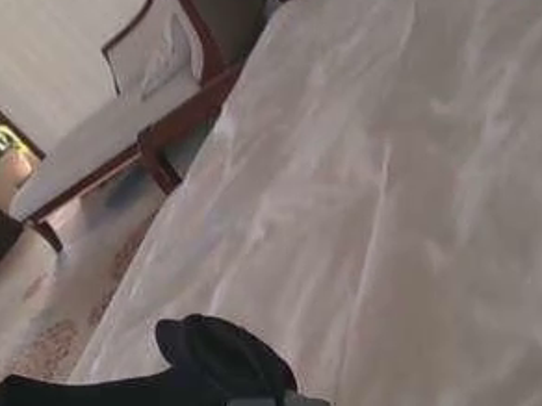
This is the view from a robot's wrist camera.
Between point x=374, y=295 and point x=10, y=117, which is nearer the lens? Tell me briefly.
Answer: For point x=10, y=117 versus point x=374, y=295, closer to the camera is point x=374, y=295.
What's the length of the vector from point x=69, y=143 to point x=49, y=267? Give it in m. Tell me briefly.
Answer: The 3D distance between point x=69, y=143 and point x=49, y=267 comes to 0.67 m.
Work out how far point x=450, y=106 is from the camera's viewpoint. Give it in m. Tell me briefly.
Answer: The estimated depth of point x=450, y=106 from the camera is 0.76 m.
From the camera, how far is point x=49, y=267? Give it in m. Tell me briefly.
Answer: The distance between the lens and point x=49, y=267 is 3.82 m.
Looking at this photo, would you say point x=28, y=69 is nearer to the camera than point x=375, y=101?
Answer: Nope.
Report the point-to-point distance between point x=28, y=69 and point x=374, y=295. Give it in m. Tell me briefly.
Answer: The distance separating point x=28, y=69 and point x=374, y=295 is roughly 3.88 m.
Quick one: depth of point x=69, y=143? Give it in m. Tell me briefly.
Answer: The distance between the lens and point x=69, y=143 is 3.82 m.
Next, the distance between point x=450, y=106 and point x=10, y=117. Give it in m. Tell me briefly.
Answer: Between point x=450, y=106 and point x=10, y=117, the distance is 4.01 m.
